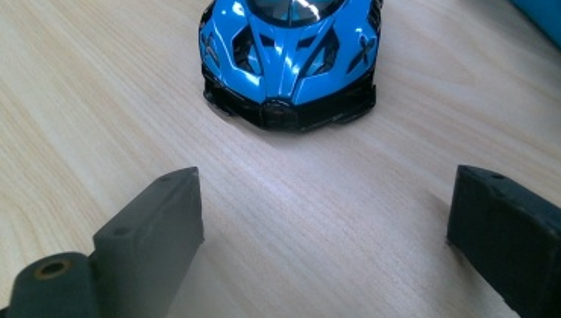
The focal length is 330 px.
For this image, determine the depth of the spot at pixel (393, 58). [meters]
The spot at pixel (393, 58) sits about 0.138 meters away.
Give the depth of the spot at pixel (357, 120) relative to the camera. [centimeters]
The depth is 12.4 centimeters.
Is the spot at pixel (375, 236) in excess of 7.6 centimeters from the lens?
Yes
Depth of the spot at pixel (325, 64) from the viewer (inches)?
Its depth is about 4.4 inches.
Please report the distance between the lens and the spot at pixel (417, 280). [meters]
Somewhere near 0.094 meters.
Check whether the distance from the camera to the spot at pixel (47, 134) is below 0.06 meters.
No
